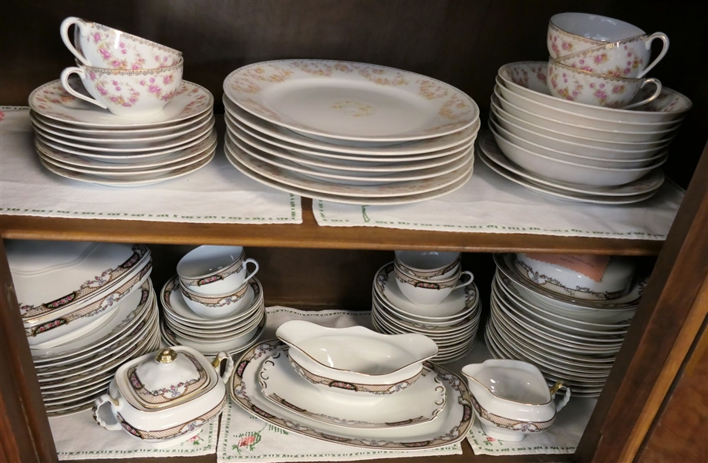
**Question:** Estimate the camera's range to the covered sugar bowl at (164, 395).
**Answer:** 90.3 centimeters

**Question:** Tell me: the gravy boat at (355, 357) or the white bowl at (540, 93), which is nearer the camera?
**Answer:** the white bowl

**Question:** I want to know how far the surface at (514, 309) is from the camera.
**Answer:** 99.8 centimeters

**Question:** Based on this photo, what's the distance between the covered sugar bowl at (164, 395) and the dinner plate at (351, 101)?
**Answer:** 35.9 centimeters

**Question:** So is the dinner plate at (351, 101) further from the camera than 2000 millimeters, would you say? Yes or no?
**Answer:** no

